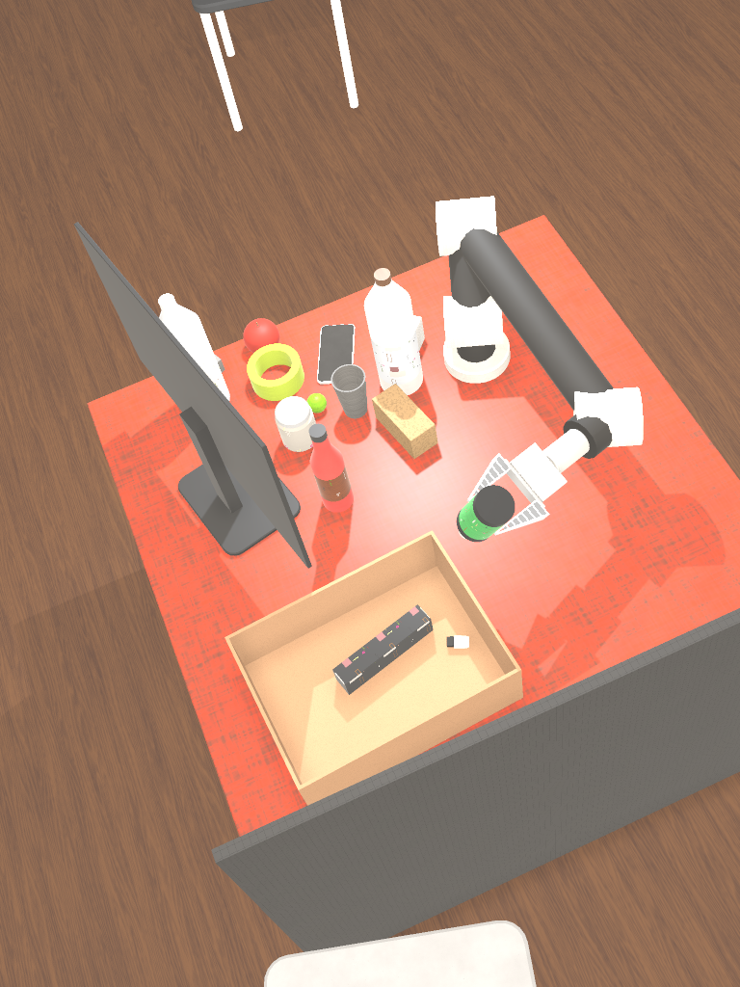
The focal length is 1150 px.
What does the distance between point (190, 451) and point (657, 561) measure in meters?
0.932

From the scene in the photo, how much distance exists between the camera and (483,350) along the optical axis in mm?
2252

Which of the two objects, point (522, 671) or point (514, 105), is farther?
point (514, 105)

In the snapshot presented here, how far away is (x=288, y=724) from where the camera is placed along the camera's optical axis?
1.970 m

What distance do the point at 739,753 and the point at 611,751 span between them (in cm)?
49.7

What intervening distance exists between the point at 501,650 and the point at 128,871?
110.3 centimetres

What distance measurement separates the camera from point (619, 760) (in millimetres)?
2000

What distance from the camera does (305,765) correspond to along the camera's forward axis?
6.324 feet

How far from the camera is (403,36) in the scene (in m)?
3.833

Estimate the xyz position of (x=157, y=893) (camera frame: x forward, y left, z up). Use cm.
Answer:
(245.5, 45.3, -85.2)

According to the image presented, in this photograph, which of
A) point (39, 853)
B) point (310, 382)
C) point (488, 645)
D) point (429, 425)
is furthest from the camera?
point (39, 853)

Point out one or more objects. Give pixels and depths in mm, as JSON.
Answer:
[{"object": "cup", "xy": [351, 389], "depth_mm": 2290}]

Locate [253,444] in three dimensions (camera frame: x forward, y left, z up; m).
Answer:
(1.685, 0.170, 0.071)

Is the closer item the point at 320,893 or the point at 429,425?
the point at 320,893

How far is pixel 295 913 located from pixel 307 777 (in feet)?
0.788

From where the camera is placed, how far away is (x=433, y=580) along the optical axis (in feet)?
6.813

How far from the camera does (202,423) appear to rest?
198.4 cm

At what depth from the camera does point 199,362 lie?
2208mm
